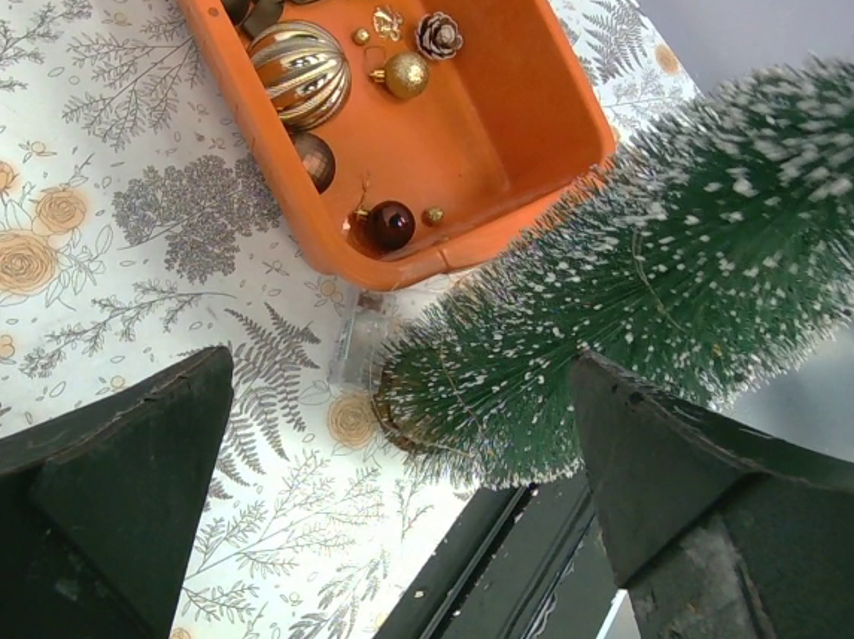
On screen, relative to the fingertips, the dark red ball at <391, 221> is higher.
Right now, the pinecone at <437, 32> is 43.1cm from the gripper tips.
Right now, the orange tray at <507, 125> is 41.8cm from the gripper tips.
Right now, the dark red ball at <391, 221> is 29.4cm from the gripper tips.
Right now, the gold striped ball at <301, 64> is 30.0cm from the gripper tips.
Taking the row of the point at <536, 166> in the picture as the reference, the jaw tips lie below it.
